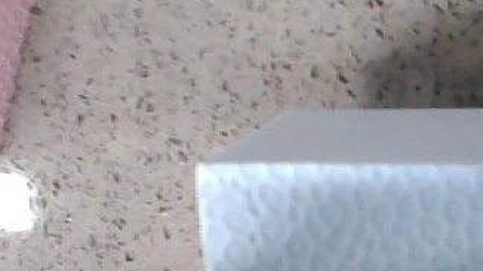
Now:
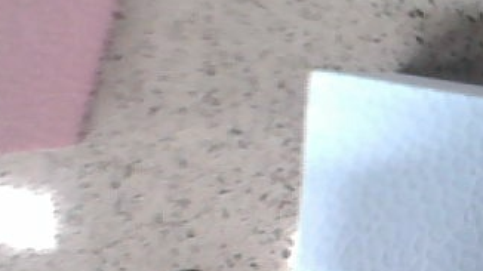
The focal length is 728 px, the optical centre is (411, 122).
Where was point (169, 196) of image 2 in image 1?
[103, 215]
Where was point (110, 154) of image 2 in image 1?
[34, 169]
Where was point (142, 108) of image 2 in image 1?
[68, 116]
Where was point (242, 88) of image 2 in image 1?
[180, 91]
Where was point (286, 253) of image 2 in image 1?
out of view
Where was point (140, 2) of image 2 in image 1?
out of view
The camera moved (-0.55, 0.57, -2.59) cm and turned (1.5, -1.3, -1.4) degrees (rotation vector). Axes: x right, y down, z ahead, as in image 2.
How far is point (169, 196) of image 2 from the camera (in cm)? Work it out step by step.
Same point in image 1: (103, 215)
Lens distortion: small
With the camera's turn undone = (103, 215) rotated by (-1.5, 1.3, 1.4) degrees = (119, 226)
Disparity in x = 119 - 169 = -50 px
Pixels from centre = 119 - 411 = -292 px
Depth = (focal length * move right - pixels from centre * move ahead) / disparity = (728 * (-0.55) - (-292) * (-2.59)) / (-50) = (-400.4 - 756.28) / (-50) = -1156.68 / (-50) = 23.1 cm
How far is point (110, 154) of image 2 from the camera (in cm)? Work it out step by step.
Same point in image 1: (34, 169)
Lens distortion: small
With the camera's turn undone = (34, 169) rotated by (-1.5, 1.3, 1.4) degrees = (53, 179)
Disparity in x = 53 - 110 = -57 px
Pixels from centre = 53 - 411 = -358 px
Depth = (focal length * move right - pixels from centre * move ahead) / disparity = (728 * (-0.55) - (-358) * (-2.59)) / (-57) = (-400.4 - 927.22) / (-57) = -1327.62 / (-57) = 23.3 cm
